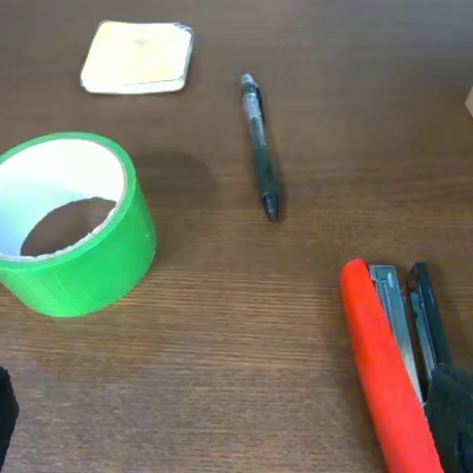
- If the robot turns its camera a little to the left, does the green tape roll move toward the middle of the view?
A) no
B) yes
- B
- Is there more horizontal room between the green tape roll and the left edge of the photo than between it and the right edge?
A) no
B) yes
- A
